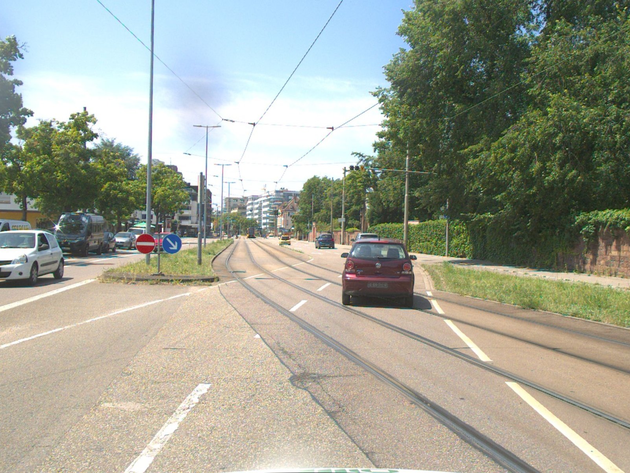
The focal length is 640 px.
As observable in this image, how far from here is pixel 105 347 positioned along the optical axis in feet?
27.0

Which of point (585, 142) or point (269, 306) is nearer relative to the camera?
point (269, 306)

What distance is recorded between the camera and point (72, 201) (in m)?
46.6

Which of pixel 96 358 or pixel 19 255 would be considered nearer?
pixel 96 358

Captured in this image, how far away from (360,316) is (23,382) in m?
6.91

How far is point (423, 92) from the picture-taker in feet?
111

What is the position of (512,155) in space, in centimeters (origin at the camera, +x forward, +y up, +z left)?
(2782, 337, -865)

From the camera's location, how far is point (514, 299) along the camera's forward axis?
14.7 m

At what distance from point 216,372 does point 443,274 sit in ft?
60.9

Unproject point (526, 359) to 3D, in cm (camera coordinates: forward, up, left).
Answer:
(802, -147, -266)

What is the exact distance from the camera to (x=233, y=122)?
78.5ft

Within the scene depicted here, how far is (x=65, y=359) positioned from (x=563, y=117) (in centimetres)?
2401

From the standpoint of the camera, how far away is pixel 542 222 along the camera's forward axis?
29.8 m

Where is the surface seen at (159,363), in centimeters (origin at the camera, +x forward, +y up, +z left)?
(738, -140, 180)

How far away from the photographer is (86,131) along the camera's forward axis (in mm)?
46010

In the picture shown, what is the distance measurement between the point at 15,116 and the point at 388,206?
43516 millimetres

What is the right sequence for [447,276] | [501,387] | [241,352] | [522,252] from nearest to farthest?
[501,387] → [241,352] → [447,276] → [522,252]

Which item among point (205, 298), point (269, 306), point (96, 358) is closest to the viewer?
point (96, 358)

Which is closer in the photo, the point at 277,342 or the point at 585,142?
the point at 277,342

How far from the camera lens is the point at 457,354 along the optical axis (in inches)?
329

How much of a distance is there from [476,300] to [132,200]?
188 feet

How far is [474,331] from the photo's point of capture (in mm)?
10438

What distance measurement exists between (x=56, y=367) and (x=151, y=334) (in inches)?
97.7
